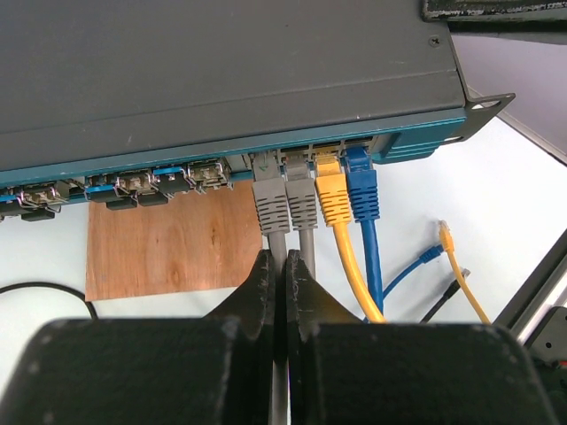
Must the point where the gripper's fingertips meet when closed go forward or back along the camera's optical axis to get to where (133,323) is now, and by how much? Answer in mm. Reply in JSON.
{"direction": "back", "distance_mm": 115}

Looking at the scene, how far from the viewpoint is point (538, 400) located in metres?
0.030

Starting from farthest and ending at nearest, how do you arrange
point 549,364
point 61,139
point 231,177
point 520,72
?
point 520,72 > point 549,364 > point 231,177 > point 61,139

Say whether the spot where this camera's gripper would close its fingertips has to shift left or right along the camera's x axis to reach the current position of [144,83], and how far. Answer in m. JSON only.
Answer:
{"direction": "left", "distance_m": 0.056}

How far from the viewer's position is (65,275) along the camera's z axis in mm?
434

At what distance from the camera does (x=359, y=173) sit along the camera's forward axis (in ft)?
0.509

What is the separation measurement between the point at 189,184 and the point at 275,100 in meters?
0.051

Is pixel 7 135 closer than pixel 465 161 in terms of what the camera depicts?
Yes

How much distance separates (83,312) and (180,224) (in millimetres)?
160

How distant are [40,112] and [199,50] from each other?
6.9 centimetres

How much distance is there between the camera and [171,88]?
0.140 meters

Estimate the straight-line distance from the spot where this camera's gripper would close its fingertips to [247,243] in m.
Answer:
0.286

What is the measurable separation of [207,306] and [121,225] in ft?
0.495

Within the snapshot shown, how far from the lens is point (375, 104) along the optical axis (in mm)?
137

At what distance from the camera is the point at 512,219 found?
43.1 centimetres

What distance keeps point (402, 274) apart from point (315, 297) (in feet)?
1.130

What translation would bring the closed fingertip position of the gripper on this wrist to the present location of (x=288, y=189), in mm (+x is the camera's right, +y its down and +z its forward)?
(3, -29, 4)

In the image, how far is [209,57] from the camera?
0.467ft

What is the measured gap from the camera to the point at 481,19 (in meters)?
0.140

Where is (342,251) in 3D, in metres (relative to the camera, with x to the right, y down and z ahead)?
(0.024, 0.016, 0.150)

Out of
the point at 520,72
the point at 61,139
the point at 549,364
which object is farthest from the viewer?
the point at 520,72

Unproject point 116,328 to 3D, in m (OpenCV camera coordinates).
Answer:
(-0.017, 0.011, 0.034)

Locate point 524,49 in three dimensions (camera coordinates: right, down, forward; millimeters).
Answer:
(288, -201, 414)

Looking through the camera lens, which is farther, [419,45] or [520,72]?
[520,72]

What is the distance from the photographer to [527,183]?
1.443 ft

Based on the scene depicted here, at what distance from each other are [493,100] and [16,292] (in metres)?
0.535

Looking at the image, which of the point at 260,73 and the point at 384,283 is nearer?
the point at 260,73
